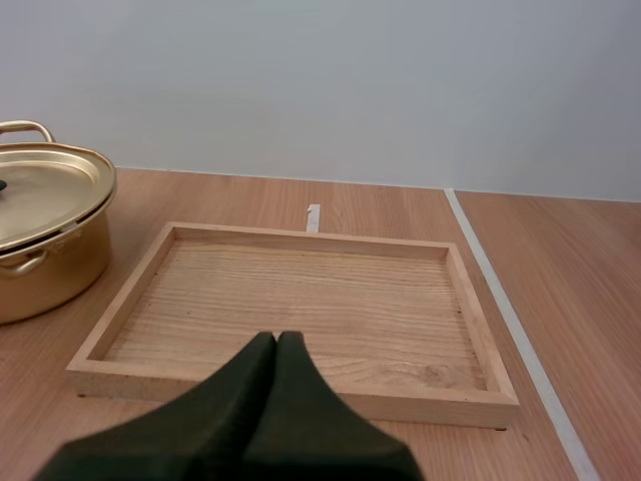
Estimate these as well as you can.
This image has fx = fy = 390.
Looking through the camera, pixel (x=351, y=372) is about 249 mm away.
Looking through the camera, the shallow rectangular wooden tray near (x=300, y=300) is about 301 mm away.
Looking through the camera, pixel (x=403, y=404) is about 223 mm away.
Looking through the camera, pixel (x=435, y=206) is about 450 mm away.
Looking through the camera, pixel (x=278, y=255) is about 343 mm away.
